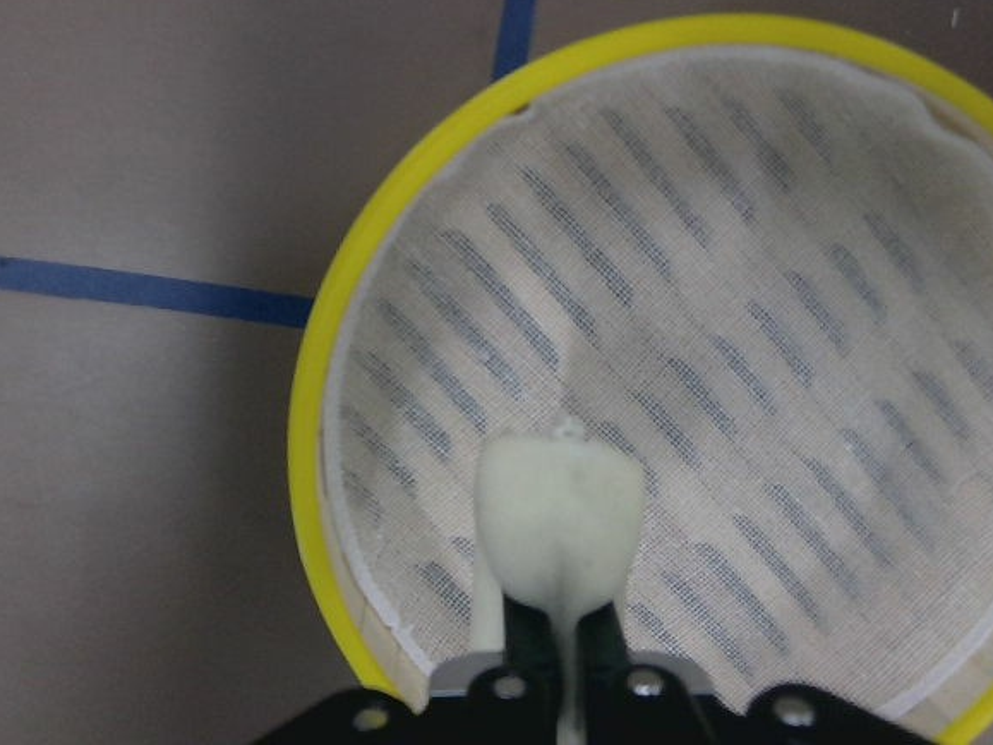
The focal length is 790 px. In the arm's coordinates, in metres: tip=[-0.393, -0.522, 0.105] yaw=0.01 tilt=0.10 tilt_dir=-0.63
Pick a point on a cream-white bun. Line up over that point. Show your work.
Cream-white bun: pixel (559, 503)
Where the gripper would land: (505, 460)
Gap right in the image ~ 0.000 m
Gap up in the image ~ 0.028 m (measured in the arm's xy plane; from this camera angle, the point appears below the landing spot)
Image right, in the arm's axes = (cos(yaw), sin(yaw)) = (cos(0.01), sin(0.01)) = (1.000, 0.010)
Image up, in the arm's axes = (-sin(yaw), cos(yaw)) = (-0.010, 1.000)
Move = gap right * image right + gap up * image up = 0.000 * (1.000, 0.010) + 0.028 * (-0.010, 1.000) = (0.000, 0.028) m
Target = tip + move = (-0.393, -0.522) + (0.000, 0.028) = (-0.393, -0.494) m
Distance to move = sqrt(0.000**2 + 0.028**2) = 0.028 m
Lined up to begin with (within 0.02 m)? 0.028 >= 0.02, so no
